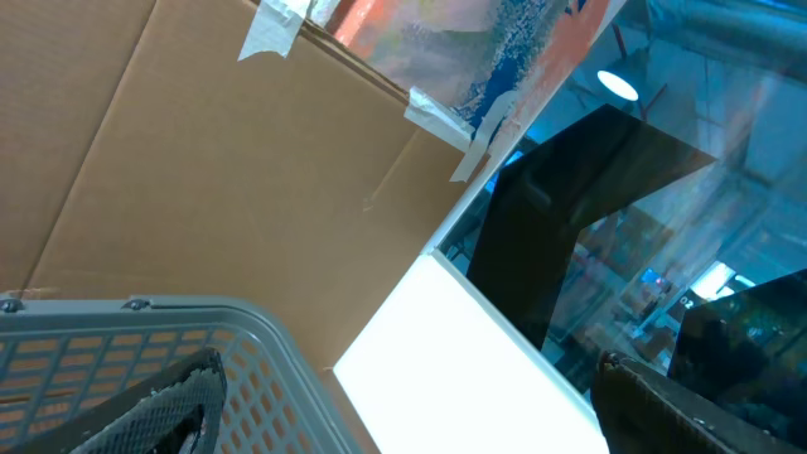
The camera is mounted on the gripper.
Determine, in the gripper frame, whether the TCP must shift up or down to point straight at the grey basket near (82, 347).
Down.

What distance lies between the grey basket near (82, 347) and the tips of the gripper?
Roughly 439 mm.

